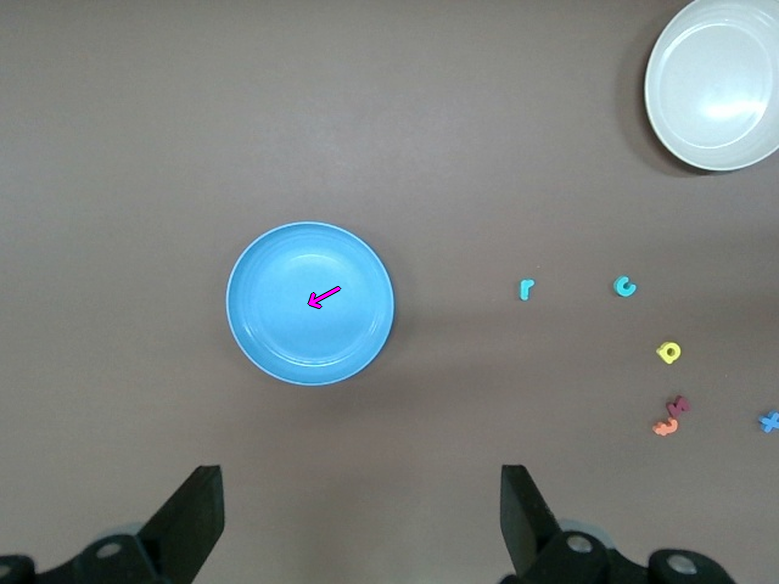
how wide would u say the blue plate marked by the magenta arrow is 19.8 centimeters.
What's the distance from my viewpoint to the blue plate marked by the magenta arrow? 57.5 centimeters.
